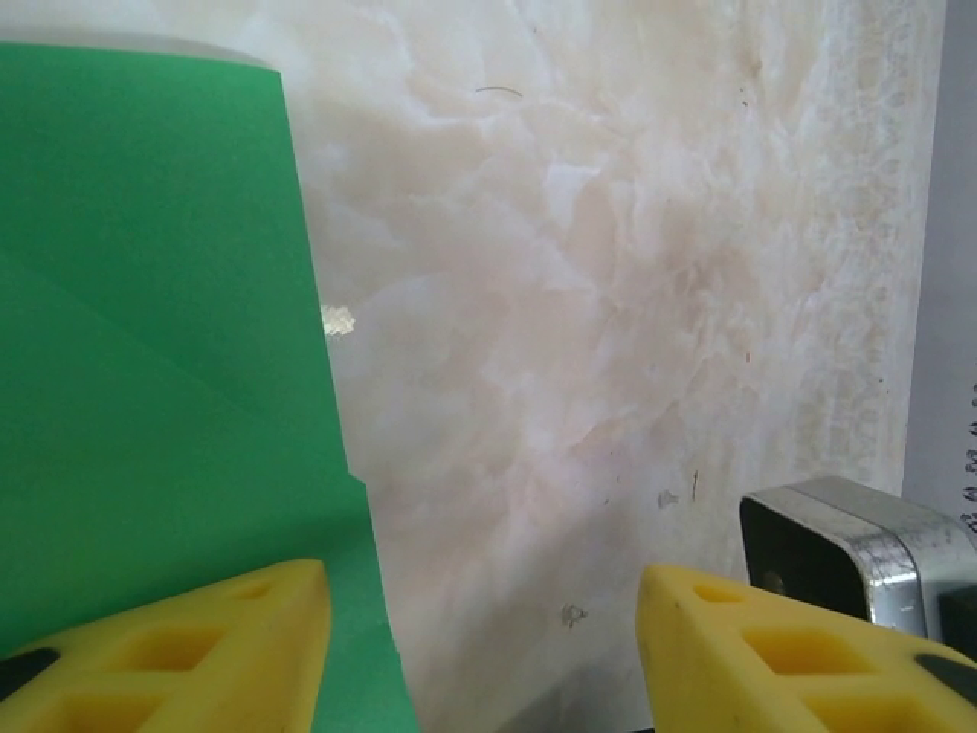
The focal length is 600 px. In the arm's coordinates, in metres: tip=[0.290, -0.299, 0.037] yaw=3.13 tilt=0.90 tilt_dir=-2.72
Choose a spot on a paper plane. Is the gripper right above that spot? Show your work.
Paper plane: at (153, 382)
Going straight down, the gripper lands at: (388, 549)
Gap right in the picture ≈ -0.037 m
Gap up in the picture ≈ 0.035 m
Picture right, in the arm's axes = (cos(yaw), sin(yaw)) = (cos(3.13), sin(3.13)) = (-1.000, 0.012)
Picture up, in the arm's axes = (-sin(yaw), cos(yaw)) = (-0.012, -1.000)
Move = gap right · picture right + gap up · picture up = -0.037 · (-1.000, 0.012) + 0.035 · (-0.012, -1.000) = (0.037, -0.035) m
Goal = tip + move = (0.290, -0.299) + (0.037, -0.035) = (0.327, -0.334) m
Length of the move = √(0.037² + (-0.035)²) = 0.051 m
Lined up (within 0.02 m)? 0.051 ≥ 0.02, so no
